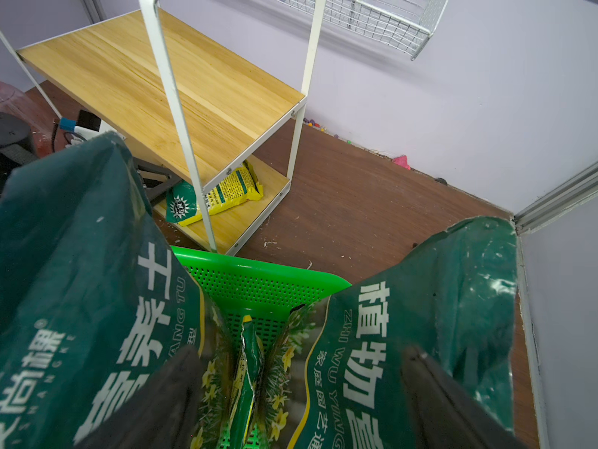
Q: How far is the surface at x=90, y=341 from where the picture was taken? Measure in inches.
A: Estimated at 4.4 in.
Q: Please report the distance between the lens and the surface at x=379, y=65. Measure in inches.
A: 19.5 in.
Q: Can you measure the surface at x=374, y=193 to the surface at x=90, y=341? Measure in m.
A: 0.550 m
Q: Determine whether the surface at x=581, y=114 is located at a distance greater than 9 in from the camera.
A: yep
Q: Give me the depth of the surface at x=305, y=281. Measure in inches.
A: The surface at x=305, y=281 sits about 13.6 in away.
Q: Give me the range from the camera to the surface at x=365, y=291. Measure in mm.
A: That's 169 mm.
